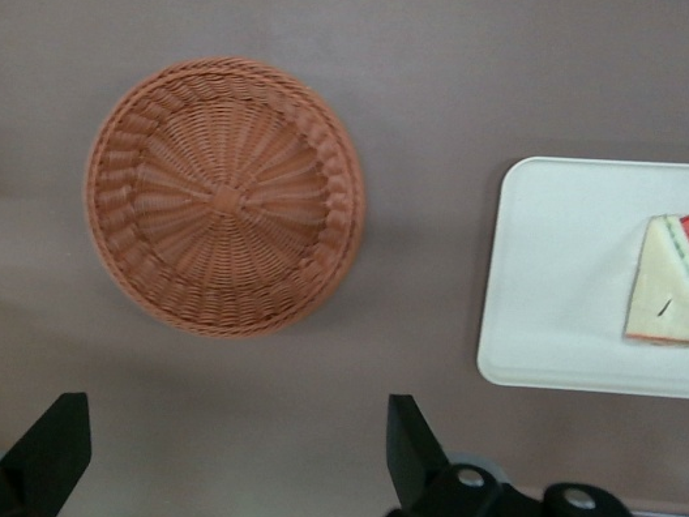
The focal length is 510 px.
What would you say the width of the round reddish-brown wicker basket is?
28.9 cm
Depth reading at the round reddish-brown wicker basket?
55.8 cm
